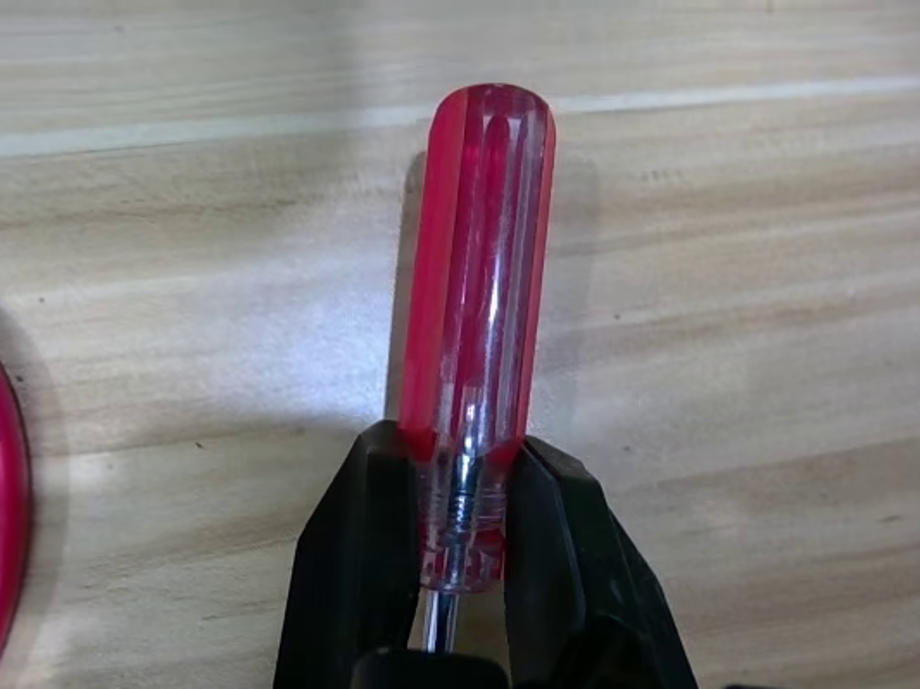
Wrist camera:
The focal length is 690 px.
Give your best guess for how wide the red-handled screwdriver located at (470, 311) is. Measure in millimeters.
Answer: 20mm
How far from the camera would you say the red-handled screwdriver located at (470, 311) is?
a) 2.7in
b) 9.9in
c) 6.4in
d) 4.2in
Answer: d
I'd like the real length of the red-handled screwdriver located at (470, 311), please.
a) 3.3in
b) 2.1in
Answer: a
